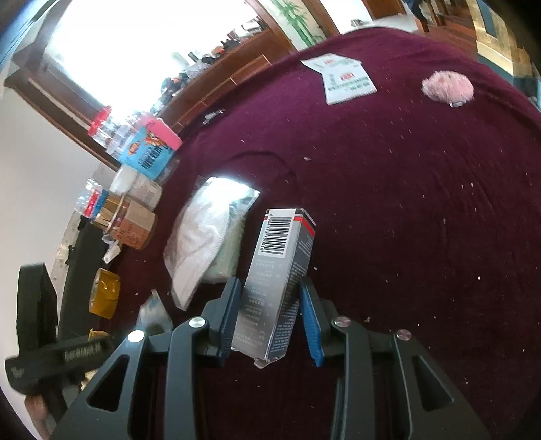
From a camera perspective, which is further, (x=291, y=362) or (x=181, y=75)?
(x=181, y=75)

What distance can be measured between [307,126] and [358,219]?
14.1 centimetres

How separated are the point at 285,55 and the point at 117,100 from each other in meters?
1.19

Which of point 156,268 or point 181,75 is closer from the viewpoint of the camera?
point 156,268

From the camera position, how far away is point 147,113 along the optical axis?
14.84 inches

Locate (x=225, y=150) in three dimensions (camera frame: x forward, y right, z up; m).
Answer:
(0.305, -0.069, 0.121)

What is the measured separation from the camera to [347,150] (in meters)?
0.17

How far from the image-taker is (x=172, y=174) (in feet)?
1.31

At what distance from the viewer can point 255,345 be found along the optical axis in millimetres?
100

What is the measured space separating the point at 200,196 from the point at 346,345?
8.77 inches

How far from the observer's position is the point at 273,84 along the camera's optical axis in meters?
0.35

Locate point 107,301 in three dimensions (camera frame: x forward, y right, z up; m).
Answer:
(0.301, -0.323, -0.147)

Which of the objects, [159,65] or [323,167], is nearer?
[323,167]

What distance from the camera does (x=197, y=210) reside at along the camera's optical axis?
22.6 cm

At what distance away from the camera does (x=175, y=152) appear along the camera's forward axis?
1.410 feet

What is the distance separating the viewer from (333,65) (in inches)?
10.18

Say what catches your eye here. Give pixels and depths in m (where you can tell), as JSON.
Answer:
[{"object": "white printed packet", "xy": [344, 81], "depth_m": 0.222}, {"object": "small pink fluffy puff", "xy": [446, 86]}]

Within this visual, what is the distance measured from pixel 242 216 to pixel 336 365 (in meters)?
0.13
